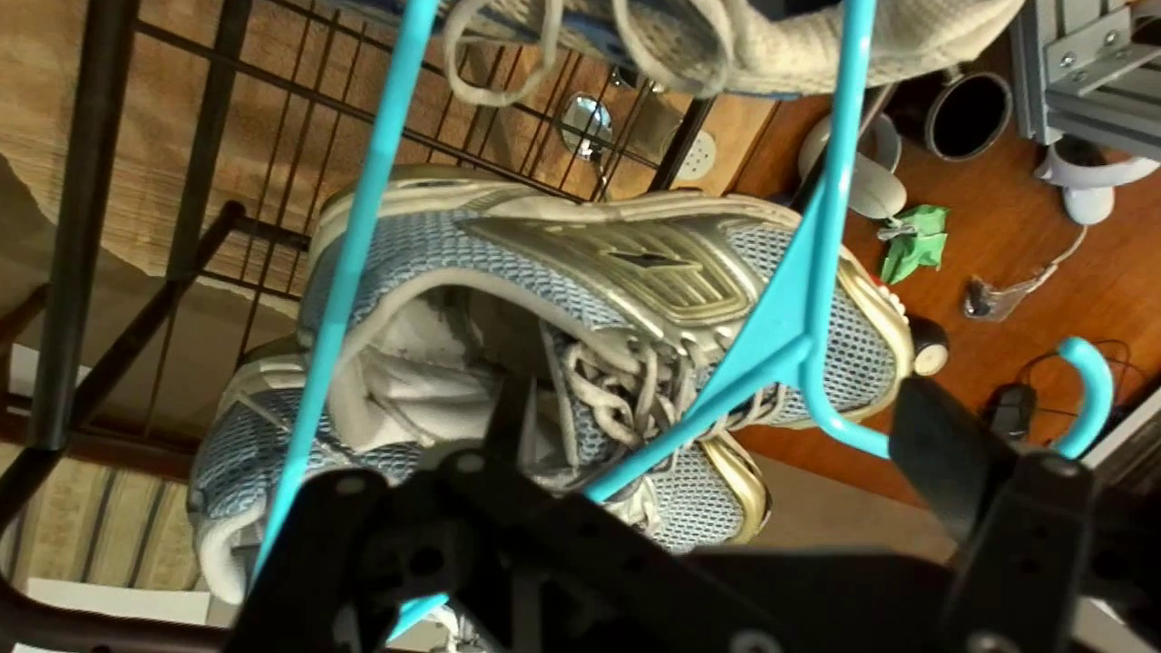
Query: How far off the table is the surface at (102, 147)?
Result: Its height is 31 cm.
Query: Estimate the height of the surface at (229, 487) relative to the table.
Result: It's 40 cm up.
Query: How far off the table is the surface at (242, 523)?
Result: It's 41 cm up.
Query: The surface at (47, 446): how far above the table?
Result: Its height is 32 cm.
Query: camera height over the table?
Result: The camera is at 59 cm.
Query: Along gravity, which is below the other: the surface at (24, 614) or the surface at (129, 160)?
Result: The surface at (129, 160) is lower.
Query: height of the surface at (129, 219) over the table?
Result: It's 0 cm up.
